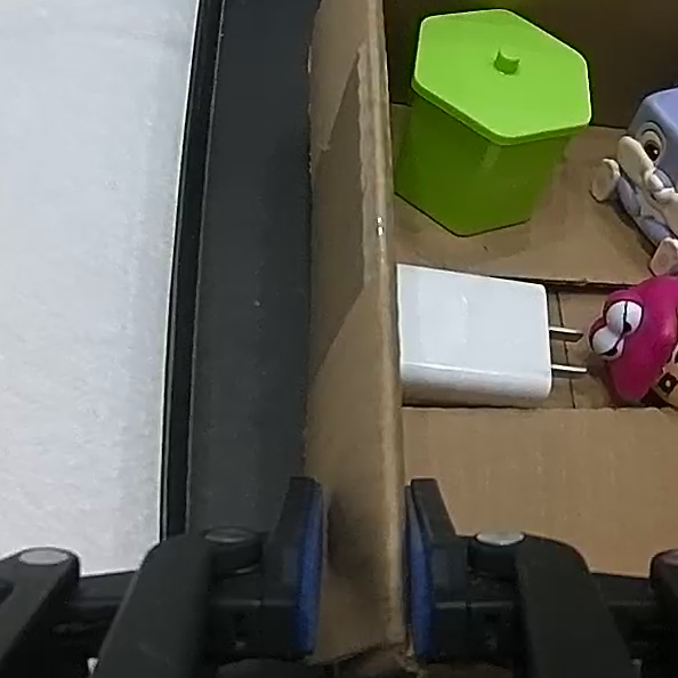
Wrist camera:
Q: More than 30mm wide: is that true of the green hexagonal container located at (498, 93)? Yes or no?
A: yes
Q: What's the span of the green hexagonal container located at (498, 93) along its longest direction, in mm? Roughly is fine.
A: It comes to about 71mm.
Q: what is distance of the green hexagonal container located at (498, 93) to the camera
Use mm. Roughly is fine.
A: Around 237mm.
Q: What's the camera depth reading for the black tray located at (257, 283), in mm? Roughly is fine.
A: That's 266mm.
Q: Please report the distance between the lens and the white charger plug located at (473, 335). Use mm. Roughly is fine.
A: Around 237mm.
